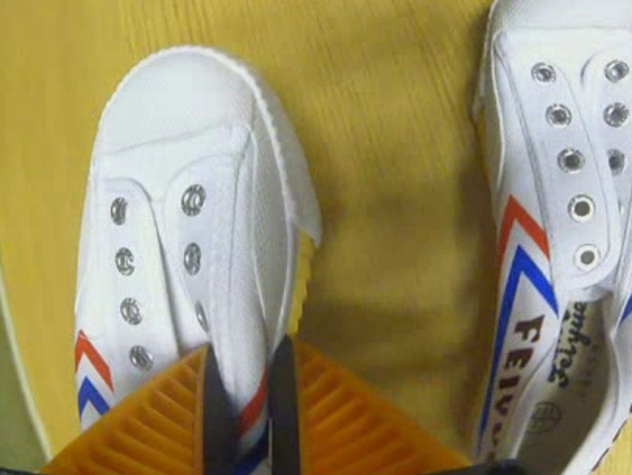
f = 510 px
Prompt: Of the point at (503, 344) and the point at (42, 386), which is a longer way from the camera?
Response: The point at (42, 386)

Prompt: I'd like to know which is nearer the camera: the point at (372, 428) or the point at (69, 399).
Response: The point at (372, 428)

Prompt: Of the point at (340, 41) and the point at (592, 27), which is a longer way from the camera?
Response: The point at (340, 41)

Prompt: Quick one: depth of the point at (339, 152)? Roughly is fine.
Response: 24 centimetres

